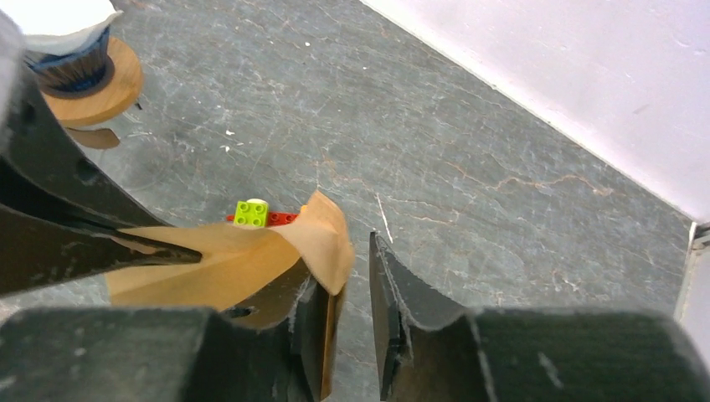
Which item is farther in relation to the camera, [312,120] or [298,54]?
[298,54]

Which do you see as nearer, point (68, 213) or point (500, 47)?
point (68, 213)

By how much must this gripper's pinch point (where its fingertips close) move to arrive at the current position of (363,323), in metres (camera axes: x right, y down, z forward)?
(0.013, 0.117, 0.249)

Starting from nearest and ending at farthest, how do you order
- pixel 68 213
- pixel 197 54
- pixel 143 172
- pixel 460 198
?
pixel 68 213
pixel 143 172
pixel 460 198
pixel 197 54

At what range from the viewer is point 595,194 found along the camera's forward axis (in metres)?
0.529

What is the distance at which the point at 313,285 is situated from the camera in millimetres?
94

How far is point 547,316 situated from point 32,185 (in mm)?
110

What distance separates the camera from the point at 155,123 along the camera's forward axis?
0.464 metres

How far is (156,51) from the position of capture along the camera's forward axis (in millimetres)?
514

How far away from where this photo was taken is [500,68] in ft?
1.927

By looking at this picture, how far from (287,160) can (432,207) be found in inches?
7.84

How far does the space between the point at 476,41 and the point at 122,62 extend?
0.502m

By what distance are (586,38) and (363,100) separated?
12.31 inches

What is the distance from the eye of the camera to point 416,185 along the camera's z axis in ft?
1.595

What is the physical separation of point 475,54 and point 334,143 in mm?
300

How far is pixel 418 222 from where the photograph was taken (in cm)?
46.3

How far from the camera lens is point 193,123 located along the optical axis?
1.553ft

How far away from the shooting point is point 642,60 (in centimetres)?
46.4

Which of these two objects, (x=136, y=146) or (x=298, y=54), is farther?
(x=298, y=54)

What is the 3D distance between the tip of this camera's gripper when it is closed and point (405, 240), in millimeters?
308

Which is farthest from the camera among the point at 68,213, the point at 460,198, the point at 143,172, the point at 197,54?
the point at 197,54

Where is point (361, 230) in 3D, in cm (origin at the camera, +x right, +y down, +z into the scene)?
(1.0, 3.5, 44.6)

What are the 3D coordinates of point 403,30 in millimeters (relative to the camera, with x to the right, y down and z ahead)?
(87, -293, 616)

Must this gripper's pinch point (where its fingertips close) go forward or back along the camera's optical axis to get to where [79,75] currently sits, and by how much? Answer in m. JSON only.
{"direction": "forward", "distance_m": 0.133}

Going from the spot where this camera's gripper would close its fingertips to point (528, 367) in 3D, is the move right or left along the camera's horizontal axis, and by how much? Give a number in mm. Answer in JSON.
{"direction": "right", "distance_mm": 16}

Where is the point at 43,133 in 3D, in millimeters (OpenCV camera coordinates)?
(-76, -17, 88)

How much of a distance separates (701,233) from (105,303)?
31.50 inches
